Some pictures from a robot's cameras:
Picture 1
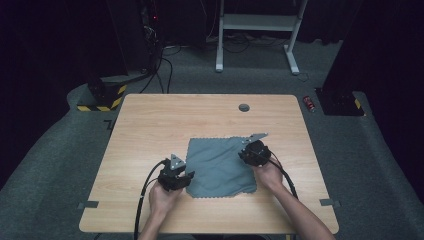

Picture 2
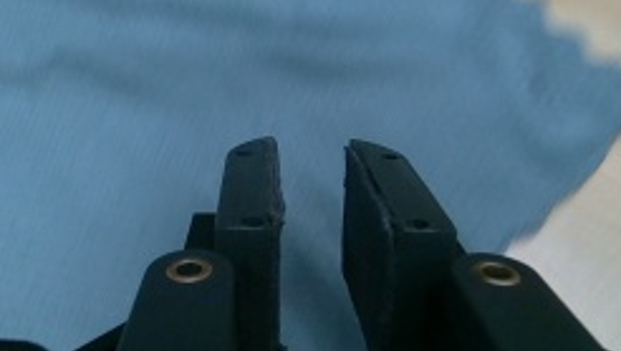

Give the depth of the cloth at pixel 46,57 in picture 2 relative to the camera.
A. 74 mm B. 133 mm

B. 133 mm

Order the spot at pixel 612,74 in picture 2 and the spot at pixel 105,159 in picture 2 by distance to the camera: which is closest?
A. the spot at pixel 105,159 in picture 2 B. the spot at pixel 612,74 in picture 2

A. the spot at pixel 105,159 in picture 2

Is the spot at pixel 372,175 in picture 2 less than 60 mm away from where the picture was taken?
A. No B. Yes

A. No

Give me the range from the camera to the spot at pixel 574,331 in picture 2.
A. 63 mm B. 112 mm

A. 63 mm

